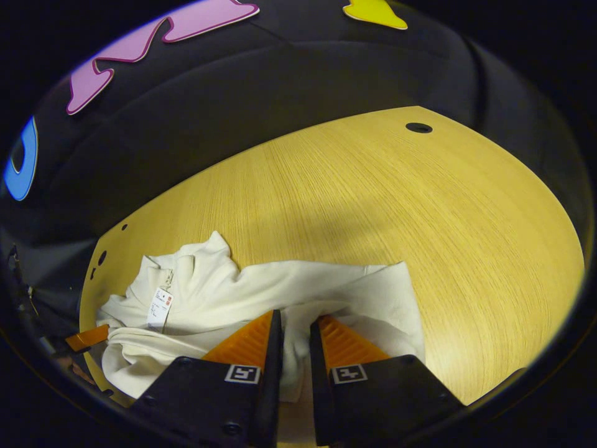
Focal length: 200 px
Operator: How far from the camera would you say the table seen at 419,218 is? Roughly is fine. Don't use digits.
Robot: nineteen centimetres
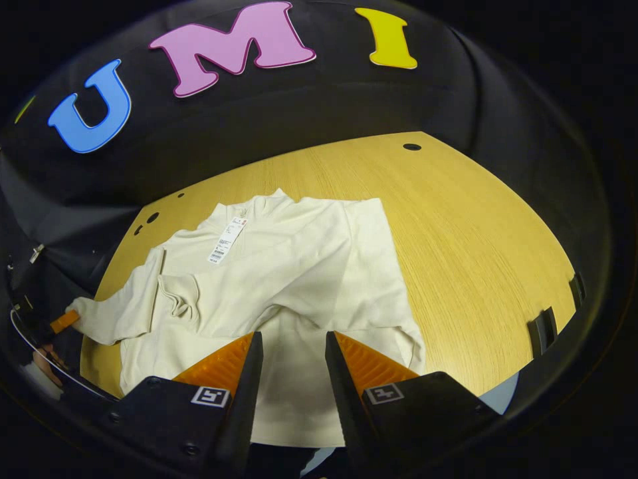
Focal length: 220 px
Operator: How far from the camera would you say point 376,122 is? Roughly is fine. Don't use digits.
Robot: fifty-nine centimetres
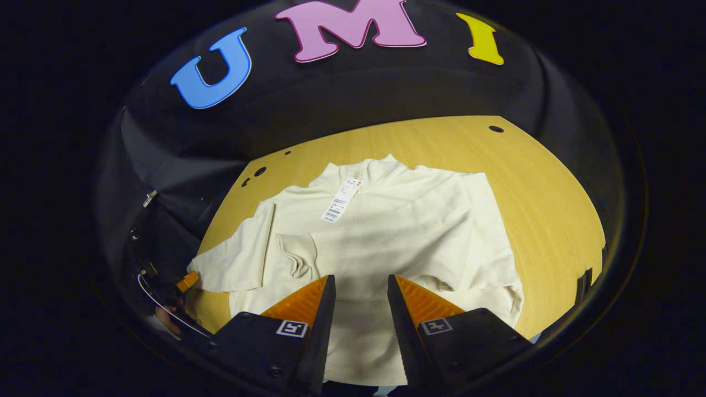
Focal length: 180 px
Operator: How far from the camera would you say the paper tag seen at 341,201 is? Roughly is fine. Don't use digits.
Robot: thirty-five centimetres
